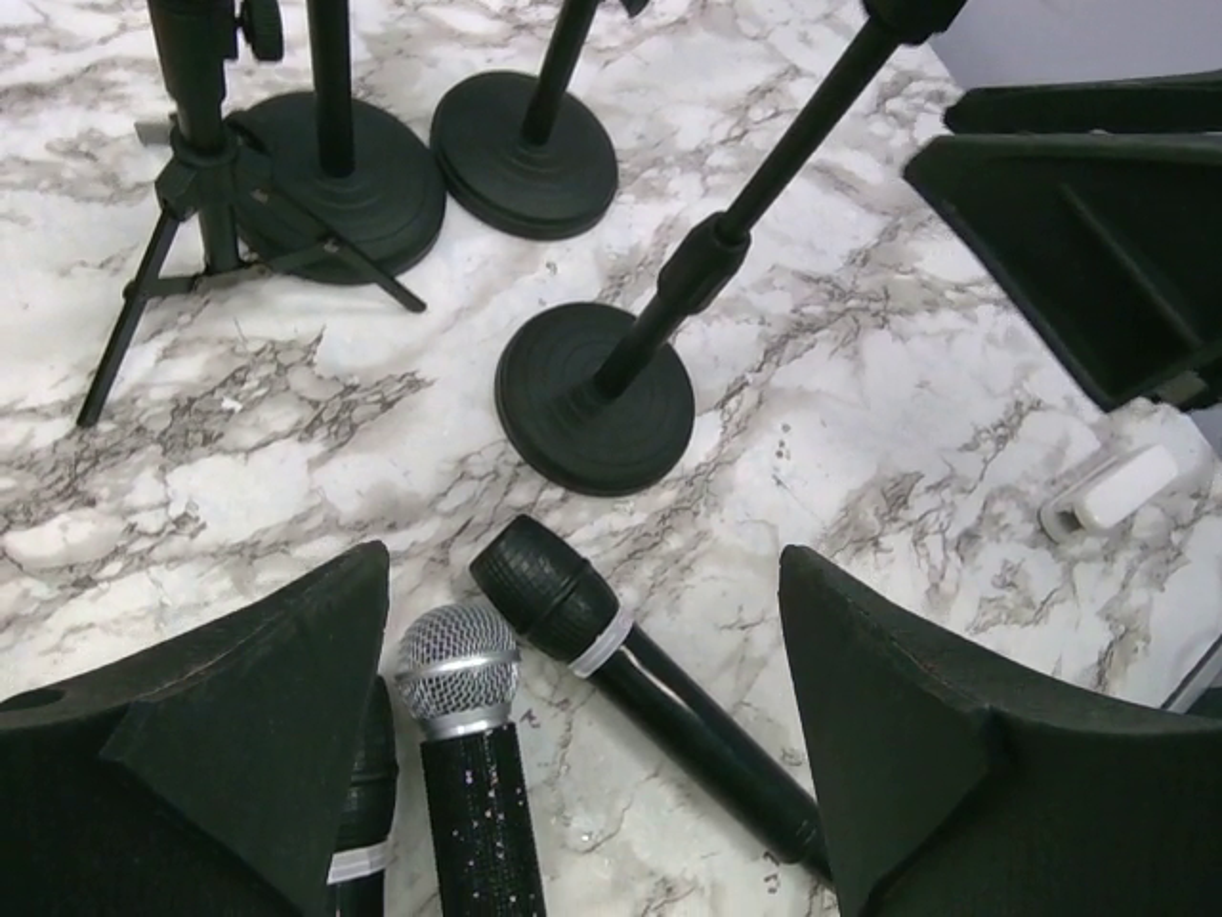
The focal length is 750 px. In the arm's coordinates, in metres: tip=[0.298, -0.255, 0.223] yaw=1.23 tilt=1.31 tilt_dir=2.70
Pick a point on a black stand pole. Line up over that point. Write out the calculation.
Black stand pole: pixel (524, 151)
Spot straight below the gripper: (448, 675)
Gap right in the picture: about 0.018 m
Gap up in the picture: about 0.293 m
Picture right, in the arm's axes = (cos(yaw), sin(yaw)) = (cos(1.23), sin(1.23)) = (0.334, 0.942)
Picture up, in the arm's axes = (-sin(yaw), cos(yaw)) = (-0.942, 0.334)
Move = gap right * picture right + gap up * picture up = 0.018 * (0.334, 0.942) + 0.293 * (-0.942, 0.334) = (-0.270, 0.115) m
New position = tip + move = (0.298, -0.255) + (-0.270, 0.115) = (0.028, -0.140) m
Length of the move = sqrt((-0.270)^2 + 0.115^2) = 0.293 m
Lined up to begin with (within 0.02 m)? 0.293 >= 0.02, so no
